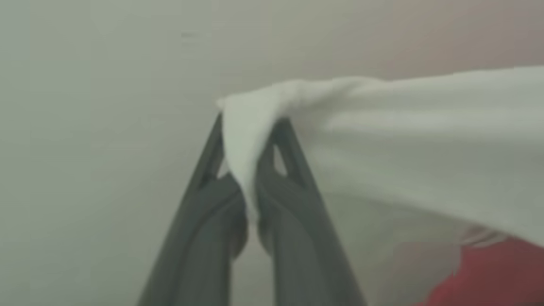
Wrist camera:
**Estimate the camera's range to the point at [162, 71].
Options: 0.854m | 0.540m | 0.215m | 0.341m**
0.341m

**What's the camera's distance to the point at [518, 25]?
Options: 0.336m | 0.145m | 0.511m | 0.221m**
0.336m

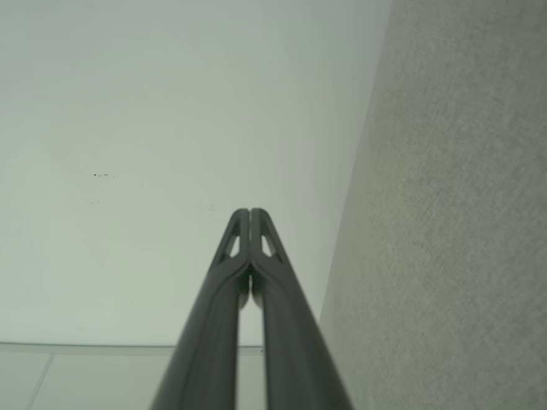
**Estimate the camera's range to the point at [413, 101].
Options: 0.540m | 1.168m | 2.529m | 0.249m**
0.249m

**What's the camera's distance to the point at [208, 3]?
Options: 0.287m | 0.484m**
0.484m

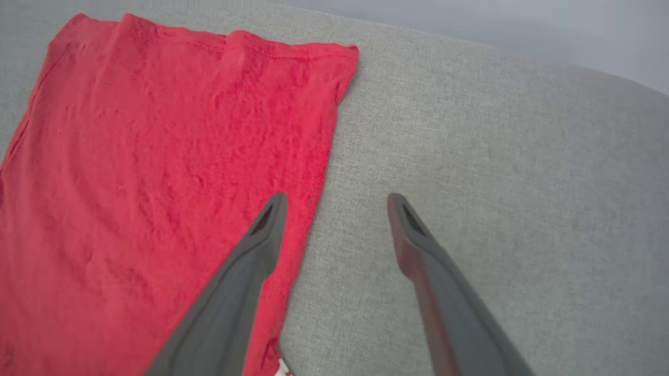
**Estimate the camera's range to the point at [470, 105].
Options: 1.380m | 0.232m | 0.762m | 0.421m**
0.232m

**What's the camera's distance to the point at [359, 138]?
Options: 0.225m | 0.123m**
0.225m

